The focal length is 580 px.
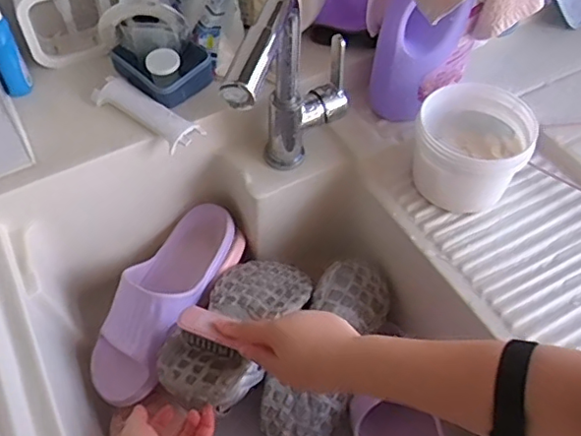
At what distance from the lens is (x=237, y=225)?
77.4 cm

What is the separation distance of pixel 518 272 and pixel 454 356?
22.5 cm

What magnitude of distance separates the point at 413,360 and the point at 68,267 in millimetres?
457

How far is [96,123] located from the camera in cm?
67.5

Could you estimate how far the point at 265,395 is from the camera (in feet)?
2.21

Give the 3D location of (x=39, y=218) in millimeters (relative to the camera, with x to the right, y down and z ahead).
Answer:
(-290, 1, 654)

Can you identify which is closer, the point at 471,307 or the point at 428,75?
the point at 471,307

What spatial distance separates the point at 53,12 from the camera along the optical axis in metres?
0.71

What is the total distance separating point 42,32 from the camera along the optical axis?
72.9 cm

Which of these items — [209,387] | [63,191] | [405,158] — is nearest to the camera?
[209,387]

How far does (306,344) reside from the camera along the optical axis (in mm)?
527

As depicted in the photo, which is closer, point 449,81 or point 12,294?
point 12,294

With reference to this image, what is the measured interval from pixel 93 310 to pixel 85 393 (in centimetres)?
15.3

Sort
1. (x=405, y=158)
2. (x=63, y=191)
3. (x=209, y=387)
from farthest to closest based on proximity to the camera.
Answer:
(x=405, y=158) → (x=63, y=191) → (x=209, y=387)

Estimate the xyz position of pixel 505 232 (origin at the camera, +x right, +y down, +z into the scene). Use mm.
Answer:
(250, 17, 682)

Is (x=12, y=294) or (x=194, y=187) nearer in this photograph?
(x=12, y=294)

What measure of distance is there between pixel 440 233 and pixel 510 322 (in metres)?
0.12

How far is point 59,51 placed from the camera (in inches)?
29.51

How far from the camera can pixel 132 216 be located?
73.3 centimetres

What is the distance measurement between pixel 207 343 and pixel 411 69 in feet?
1.28

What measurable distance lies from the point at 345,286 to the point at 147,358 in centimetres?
25.2

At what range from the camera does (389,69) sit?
0.69 m

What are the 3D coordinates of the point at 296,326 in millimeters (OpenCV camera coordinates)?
(5, 101, 543)
